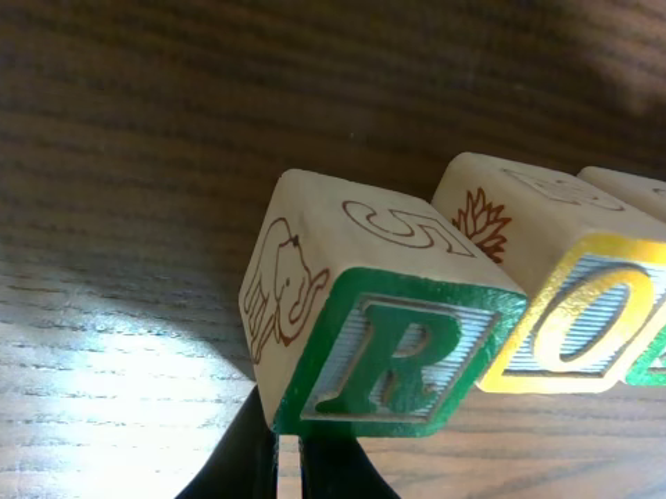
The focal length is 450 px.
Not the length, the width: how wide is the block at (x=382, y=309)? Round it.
4 centimetres
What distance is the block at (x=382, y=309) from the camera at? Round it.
6 centimetres
